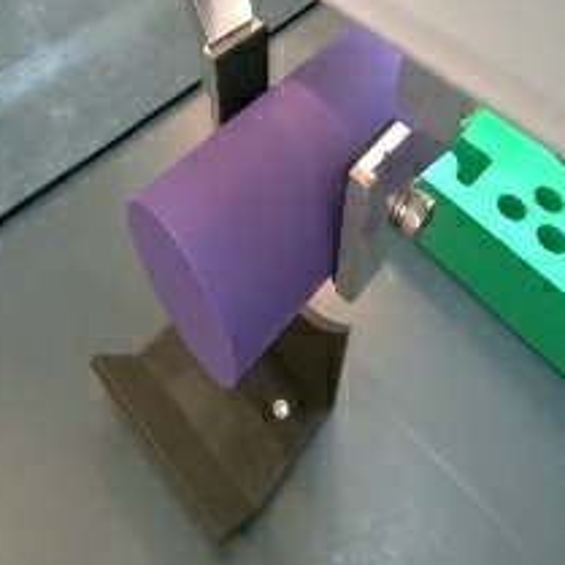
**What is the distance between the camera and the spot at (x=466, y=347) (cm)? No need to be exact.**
32

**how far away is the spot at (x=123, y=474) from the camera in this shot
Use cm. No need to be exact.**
26

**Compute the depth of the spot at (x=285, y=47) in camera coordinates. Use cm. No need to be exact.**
50

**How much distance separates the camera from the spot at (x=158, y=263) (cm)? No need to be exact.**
13

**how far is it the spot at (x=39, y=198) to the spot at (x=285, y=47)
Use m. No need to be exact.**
0.30

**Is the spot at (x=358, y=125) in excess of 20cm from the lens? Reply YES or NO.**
NO

